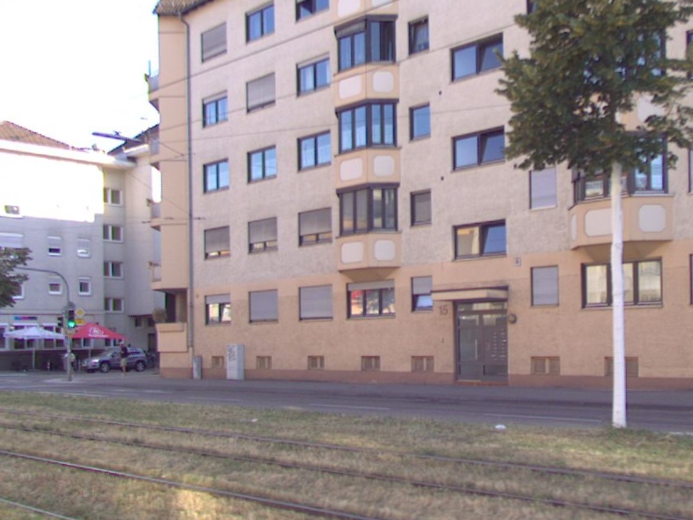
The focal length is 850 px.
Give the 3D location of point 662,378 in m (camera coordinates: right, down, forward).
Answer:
(8.12, 2.94, 20.93)

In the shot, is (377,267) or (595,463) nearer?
(595,463)

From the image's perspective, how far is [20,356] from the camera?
199ft

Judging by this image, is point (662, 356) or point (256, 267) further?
point (256, 267)

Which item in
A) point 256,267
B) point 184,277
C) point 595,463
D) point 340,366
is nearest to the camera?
point 595,463

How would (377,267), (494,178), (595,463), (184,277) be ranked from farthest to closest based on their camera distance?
1. (184,277)
2. (377,267)
3. (494,178)
4. (595,463)

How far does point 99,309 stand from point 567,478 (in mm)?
58909

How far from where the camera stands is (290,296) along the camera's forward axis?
1287 inches

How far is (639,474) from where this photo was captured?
29.3 feet

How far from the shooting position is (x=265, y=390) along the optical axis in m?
33.5

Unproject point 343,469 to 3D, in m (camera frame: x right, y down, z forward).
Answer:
(-0.03, 2.56, 10.50)

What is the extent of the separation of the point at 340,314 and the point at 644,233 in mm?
12441

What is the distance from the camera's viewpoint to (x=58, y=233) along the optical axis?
6280 cm

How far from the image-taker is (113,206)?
226 ft

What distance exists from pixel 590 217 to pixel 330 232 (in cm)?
1150

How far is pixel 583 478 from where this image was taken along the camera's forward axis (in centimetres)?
893

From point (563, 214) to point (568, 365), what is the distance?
415 cm

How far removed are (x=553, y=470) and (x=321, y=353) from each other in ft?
71.9

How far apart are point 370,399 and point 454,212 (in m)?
6.30

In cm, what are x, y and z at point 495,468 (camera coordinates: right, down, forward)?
(178, 242, 983)

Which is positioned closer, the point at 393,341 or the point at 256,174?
the point at 393,341

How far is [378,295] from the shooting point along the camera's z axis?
95.5 ft

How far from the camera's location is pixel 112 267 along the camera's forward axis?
66.4m
